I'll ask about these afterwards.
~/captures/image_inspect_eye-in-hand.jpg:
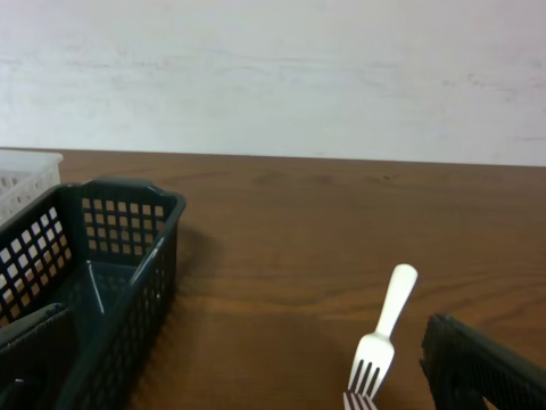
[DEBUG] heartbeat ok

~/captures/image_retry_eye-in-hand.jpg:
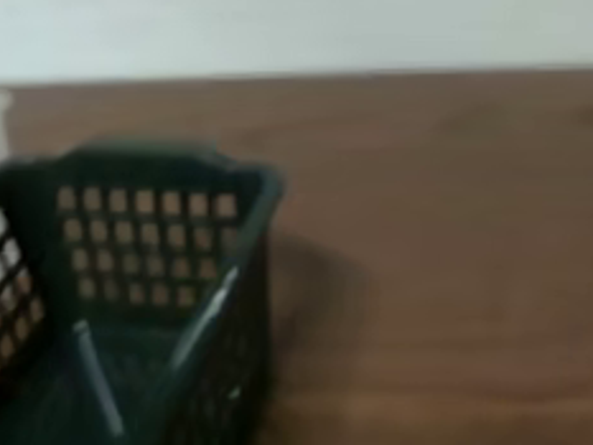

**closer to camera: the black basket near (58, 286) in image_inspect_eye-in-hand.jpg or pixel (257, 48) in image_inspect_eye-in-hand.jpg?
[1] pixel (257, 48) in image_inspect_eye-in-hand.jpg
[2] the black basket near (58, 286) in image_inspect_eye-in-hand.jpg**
[2] the black basket near (58, 286) in image_inspect_eye-in-hand.jpg

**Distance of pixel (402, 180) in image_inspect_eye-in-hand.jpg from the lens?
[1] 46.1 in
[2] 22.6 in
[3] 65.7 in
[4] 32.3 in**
[2] 22.6 in

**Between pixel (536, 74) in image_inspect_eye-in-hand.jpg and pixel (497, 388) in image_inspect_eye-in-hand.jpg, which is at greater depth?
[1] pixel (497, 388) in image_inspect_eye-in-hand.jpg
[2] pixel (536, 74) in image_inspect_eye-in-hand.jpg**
[2] pixel (536, 74) in image_inspect_eye-in-hand.jpg

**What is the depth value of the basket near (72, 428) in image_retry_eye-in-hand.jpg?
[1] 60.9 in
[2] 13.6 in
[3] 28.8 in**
[2] 13.6 in

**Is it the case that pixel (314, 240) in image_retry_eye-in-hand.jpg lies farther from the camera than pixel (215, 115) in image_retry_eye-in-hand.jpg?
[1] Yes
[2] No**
[2] No

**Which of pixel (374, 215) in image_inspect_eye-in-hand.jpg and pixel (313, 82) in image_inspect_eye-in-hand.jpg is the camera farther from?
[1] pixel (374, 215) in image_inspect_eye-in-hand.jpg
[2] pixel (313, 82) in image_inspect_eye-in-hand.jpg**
[2] pixel (313, 82) in image_inspect_eye-in-hand.jpg

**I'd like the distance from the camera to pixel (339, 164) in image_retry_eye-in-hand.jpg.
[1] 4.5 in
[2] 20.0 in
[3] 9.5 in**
[2] 20.0 in

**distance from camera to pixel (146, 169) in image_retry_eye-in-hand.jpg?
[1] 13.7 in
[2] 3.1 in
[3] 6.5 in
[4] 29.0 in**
[1] 13.7 in

